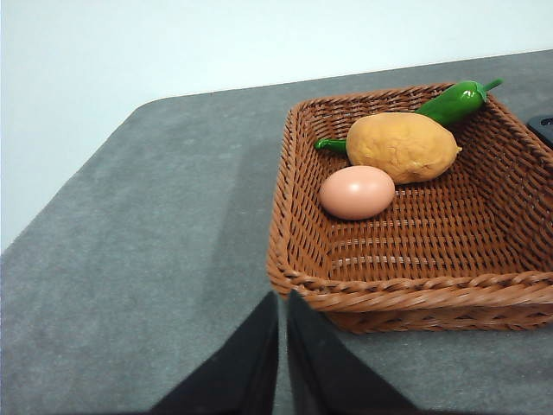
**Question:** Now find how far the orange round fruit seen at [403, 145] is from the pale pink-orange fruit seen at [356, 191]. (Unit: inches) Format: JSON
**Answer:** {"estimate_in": 2.4}

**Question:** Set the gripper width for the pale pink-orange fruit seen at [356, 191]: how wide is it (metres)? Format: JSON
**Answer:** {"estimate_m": 0.043}

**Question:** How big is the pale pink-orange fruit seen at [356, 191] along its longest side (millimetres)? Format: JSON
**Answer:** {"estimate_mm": 60}

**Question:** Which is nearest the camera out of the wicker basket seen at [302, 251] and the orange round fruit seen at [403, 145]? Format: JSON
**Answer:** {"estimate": "wicker basket"}

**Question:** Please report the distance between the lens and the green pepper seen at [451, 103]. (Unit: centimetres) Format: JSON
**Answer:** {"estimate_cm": 36.4}

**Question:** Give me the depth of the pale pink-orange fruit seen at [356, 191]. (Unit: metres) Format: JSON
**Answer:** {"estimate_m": 0.301}

